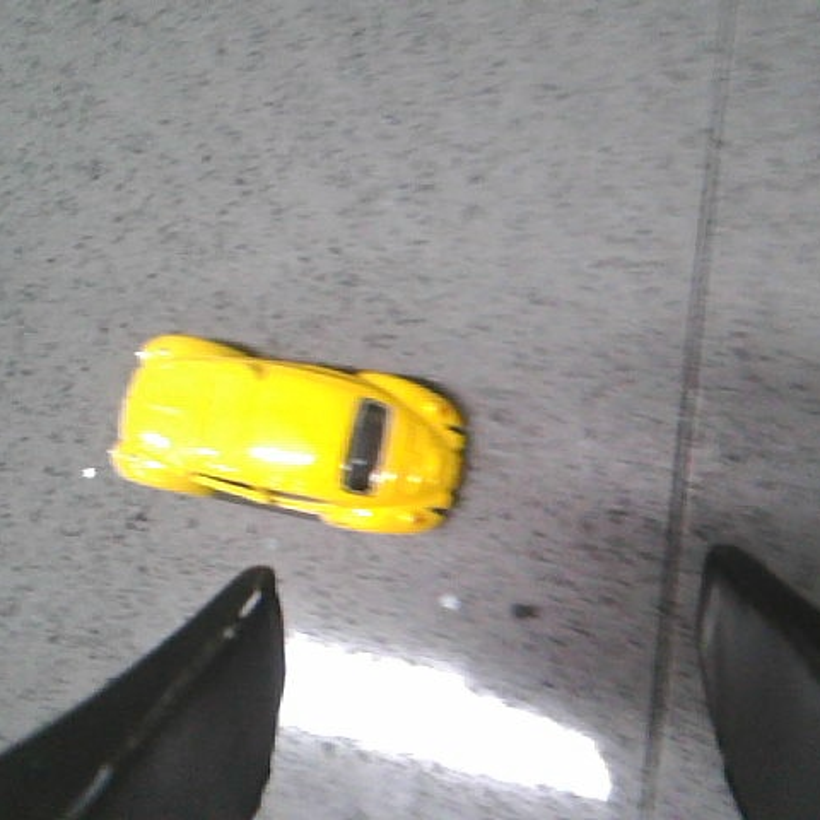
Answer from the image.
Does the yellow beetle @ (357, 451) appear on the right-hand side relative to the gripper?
Nope
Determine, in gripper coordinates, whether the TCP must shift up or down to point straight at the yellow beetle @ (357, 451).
down
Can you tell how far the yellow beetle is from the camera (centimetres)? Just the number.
23.3
